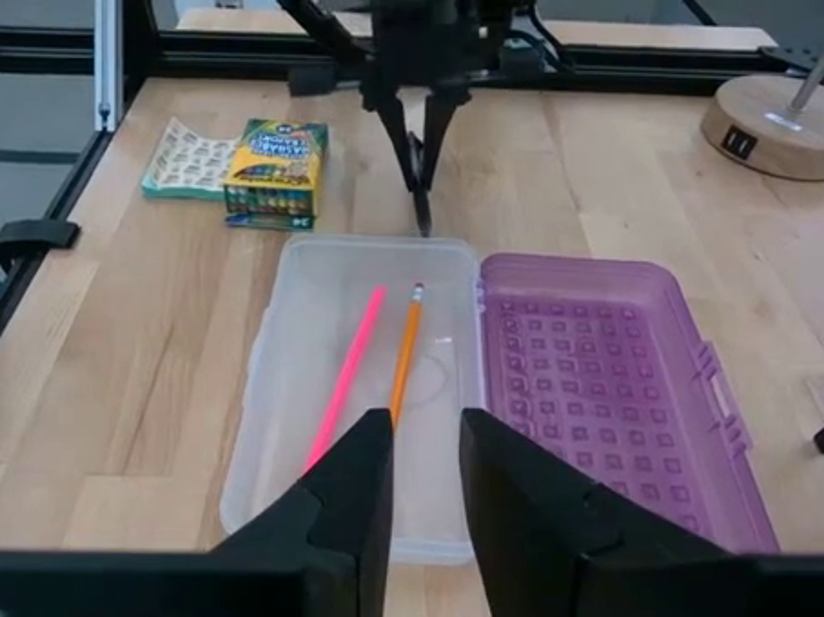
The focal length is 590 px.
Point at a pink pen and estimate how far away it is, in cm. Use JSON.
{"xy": [358, 345], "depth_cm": 38.7}
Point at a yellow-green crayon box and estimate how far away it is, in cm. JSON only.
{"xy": [278, 160], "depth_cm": 48.2}
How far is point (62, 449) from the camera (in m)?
0.34
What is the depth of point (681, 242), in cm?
46.8
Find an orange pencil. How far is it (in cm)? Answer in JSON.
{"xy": [420, 289], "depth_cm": 41.9}
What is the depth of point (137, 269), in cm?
43.4
